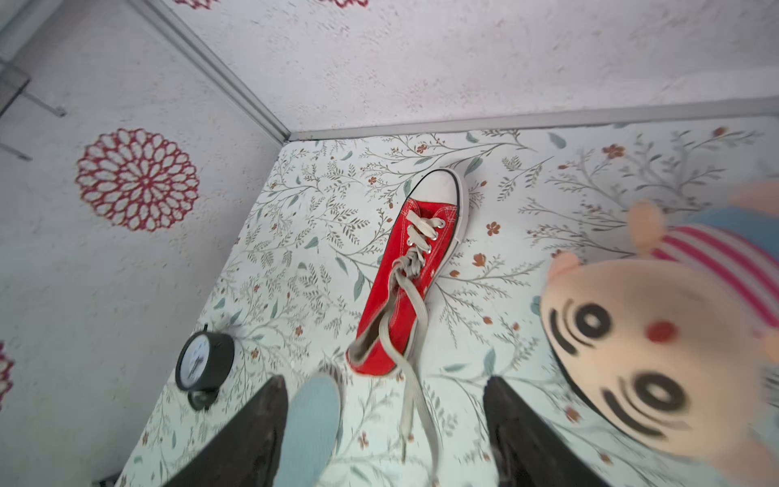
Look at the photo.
Question: aim check on the shoe at (428, 230), tolerance 2.6 cm
Answer: Nope.

